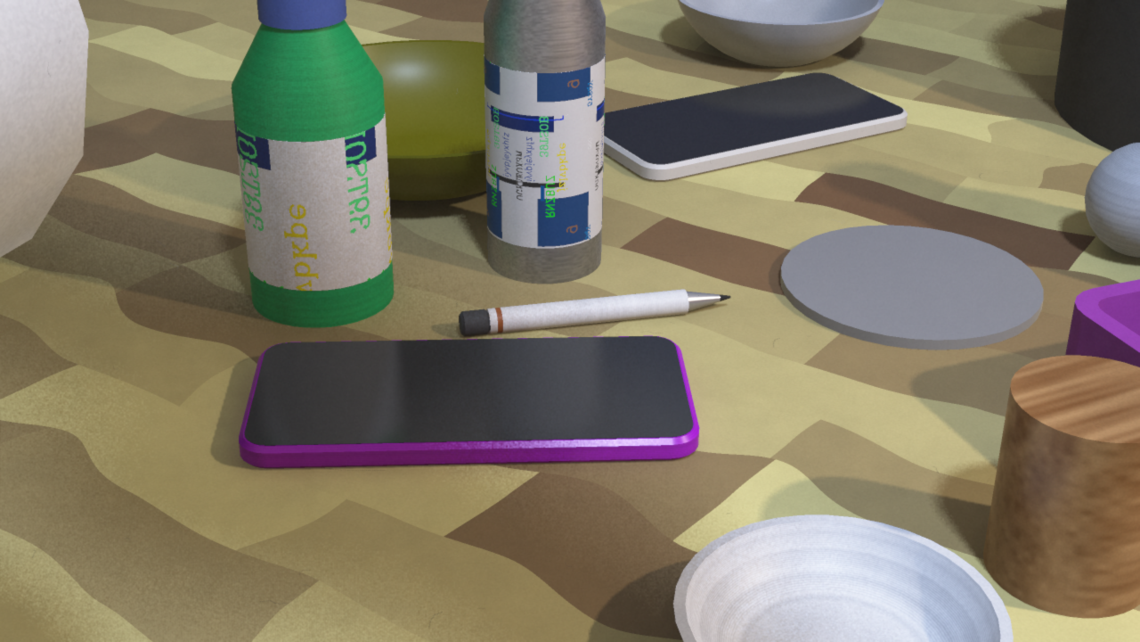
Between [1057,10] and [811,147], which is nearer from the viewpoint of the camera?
[811,147]

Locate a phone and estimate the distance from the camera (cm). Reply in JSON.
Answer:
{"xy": [468, 402], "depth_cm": 49.9}

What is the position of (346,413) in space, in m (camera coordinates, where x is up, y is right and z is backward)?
(-0.029, -0.071, -0.492)

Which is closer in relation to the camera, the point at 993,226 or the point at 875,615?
the point at 875,615

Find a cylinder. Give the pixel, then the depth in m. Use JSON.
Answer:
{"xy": [1069, 489], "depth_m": 0.402}

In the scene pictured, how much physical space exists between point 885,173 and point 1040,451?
1.006 feet

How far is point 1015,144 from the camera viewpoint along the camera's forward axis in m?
0.725

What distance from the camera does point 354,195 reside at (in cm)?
54.2

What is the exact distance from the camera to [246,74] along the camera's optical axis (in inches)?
20.87

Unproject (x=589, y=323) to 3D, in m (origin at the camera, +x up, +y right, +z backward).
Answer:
(-0.001, 0.007, -0.562)

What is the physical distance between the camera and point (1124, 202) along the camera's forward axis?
594mm

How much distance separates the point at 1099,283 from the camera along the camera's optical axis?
597mm

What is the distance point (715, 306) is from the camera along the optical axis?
57.8 centimetres

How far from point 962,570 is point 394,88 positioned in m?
0.416

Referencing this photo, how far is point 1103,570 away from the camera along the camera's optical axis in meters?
0.410

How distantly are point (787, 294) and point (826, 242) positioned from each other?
1.85 inches

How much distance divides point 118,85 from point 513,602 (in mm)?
467

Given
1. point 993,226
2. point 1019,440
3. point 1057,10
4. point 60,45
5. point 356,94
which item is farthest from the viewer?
point 1057,10

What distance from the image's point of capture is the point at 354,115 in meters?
0.530
